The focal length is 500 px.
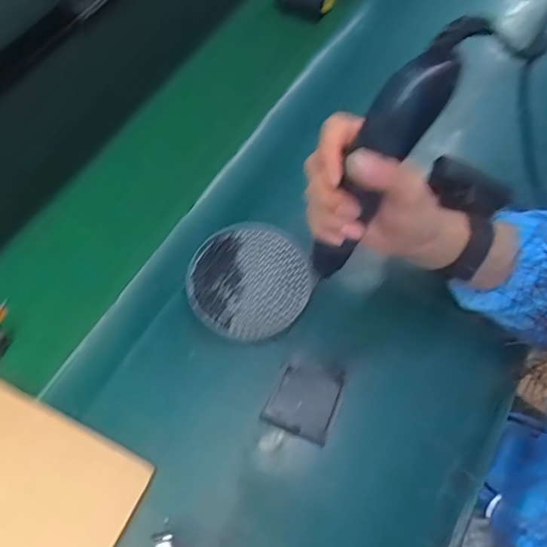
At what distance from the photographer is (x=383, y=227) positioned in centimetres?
37.3

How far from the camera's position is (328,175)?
0.34 metres

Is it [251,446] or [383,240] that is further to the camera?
[251,446]

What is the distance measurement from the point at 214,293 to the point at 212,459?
0.15m

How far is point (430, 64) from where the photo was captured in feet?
0.94

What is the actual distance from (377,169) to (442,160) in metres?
0.13

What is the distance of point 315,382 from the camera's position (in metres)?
0.45

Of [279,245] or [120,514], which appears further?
[279,245]

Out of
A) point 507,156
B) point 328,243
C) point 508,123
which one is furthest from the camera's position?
point 507,156

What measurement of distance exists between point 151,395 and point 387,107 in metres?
0.31

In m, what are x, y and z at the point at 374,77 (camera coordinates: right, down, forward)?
(0.132, -0.255, 0.654)

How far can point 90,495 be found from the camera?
1.339 feet

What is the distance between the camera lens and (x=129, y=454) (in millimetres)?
409

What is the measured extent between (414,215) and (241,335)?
18.7 centimetres

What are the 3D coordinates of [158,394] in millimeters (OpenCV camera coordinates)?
(-102, 107, 446)

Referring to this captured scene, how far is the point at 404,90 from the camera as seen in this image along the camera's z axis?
30.3 centimetres

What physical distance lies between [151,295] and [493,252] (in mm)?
316

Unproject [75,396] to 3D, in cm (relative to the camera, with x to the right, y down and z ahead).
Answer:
(-17.4, 10.8, 44.3)

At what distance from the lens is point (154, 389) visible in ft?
1.47

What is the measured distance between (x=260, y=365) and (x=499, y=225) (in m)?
0.24

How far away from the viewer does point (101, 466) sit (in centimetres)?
41.1

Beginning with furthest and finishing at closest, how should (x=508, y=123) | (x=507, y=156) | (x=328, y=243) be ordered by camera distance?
1. (x=507, y=156)
2. (x=508, y=123)
3. (x=328, y=243)
